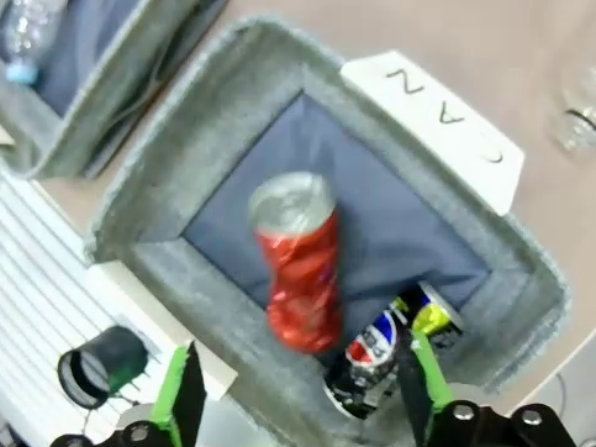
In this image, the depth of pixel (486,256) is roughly 0.340 m.
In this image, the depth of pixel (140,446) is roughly 0.088 m.
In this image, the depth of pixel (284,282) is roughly 0.328 m.
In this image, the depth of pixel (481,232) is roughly 0.329 m.
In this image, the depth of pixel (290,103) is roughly 0.361 m.
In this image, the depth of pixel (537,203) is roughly 0.333 m.
